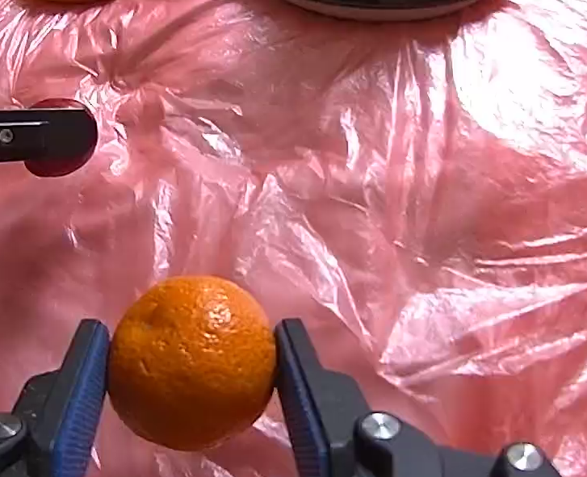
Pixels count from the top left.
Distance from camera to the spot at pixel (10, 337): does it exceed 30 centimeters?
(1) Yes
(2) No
(2) No
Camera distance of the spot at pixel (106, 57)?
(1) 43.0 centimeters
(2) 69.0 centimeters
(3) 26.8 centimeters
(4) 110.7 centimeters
(3) 26.8 centimeters
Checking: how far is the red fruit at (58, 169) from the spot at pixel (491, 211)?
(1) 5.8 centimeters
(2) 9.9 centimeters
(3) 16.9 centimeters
(3) 16.9 centimeters
